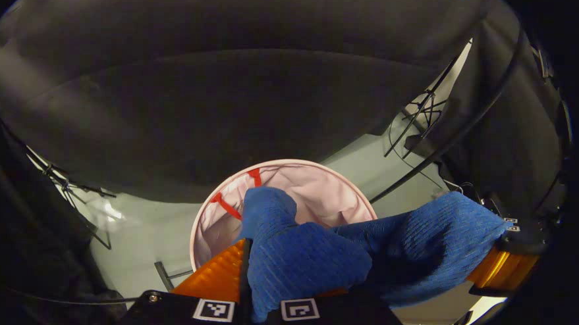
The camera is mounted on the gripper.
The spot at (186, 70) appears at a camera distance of 0.34 m.
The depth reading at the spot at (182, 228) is 0.76 m.
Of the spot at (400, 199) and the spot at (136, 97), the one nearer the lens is the spot at (136, 97).
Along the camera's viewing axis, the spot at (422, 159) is 1.15 m out.
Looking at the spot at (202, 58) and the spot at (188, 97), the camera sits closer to the spot at (202, 58).
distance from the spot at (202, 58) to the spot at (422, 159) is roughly 1.32 m
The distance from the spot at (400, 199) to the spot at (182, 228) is 1.07 m.
